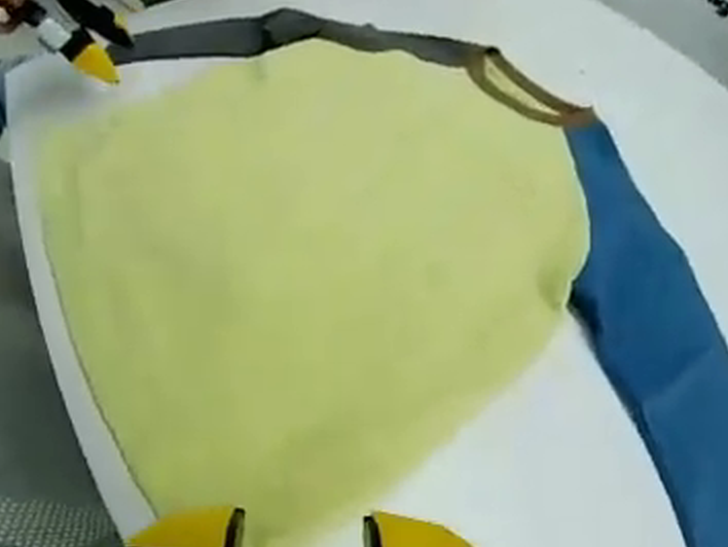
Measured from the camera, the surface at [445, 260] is 0.24 metres away.
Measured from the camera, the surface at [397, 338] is 0.21 metres away.
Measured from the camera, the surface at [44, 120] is 0.32 metres away.
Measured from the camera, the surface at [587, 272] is 0.25 metres away.
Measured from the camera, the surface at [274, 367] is 0.19 metres away.
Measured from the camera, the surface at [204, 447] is 0.17 metres away.
